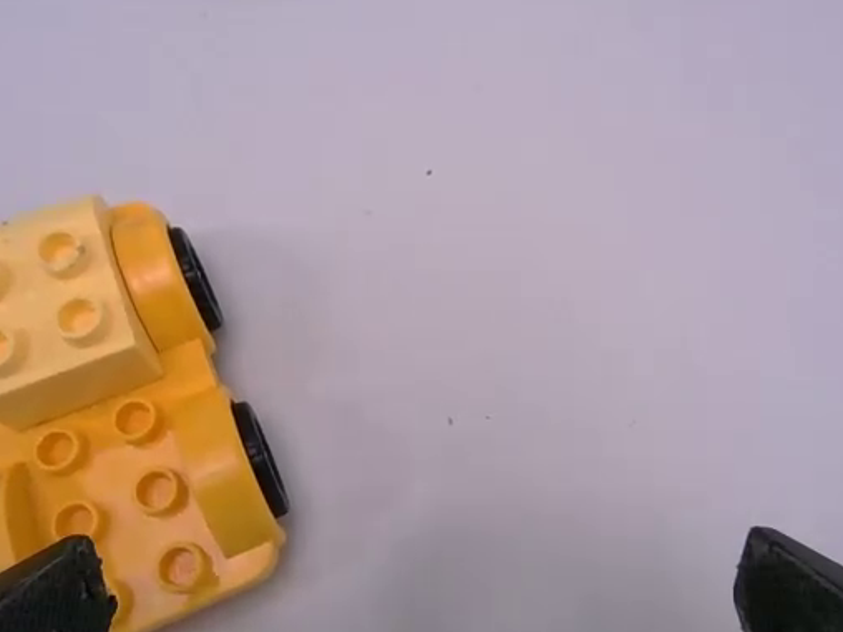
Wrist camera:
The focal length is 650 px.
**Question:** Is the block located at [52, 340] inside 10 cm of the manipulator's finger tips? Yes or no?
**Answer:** Yes.

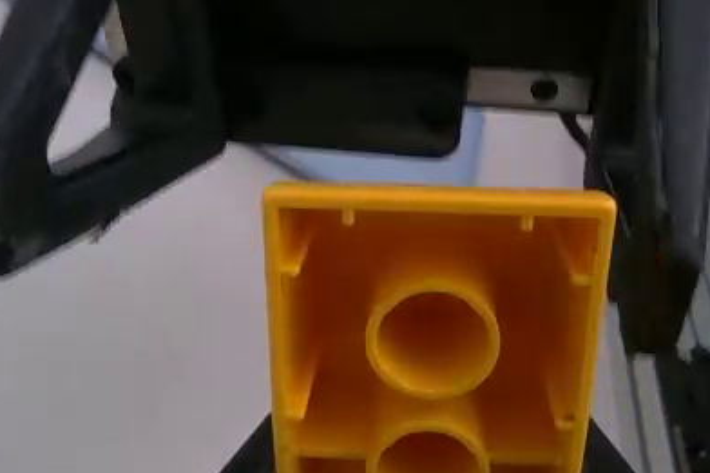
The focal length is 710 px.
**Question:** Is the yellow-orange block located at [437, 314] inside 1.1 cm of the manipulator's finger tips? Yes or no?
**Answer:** No.

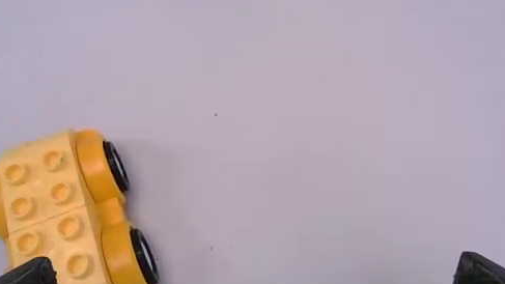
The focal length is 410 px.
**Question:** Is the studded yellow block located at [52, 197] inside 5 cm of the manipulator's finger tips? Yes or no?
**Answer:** No.

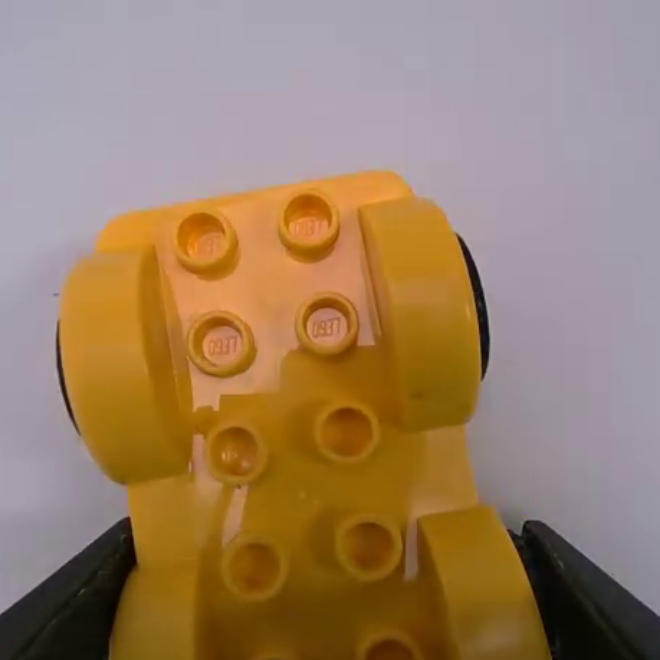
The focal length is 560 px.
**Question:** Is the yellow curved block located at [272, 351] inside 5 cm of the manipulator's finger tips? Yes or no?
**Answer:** Yes.

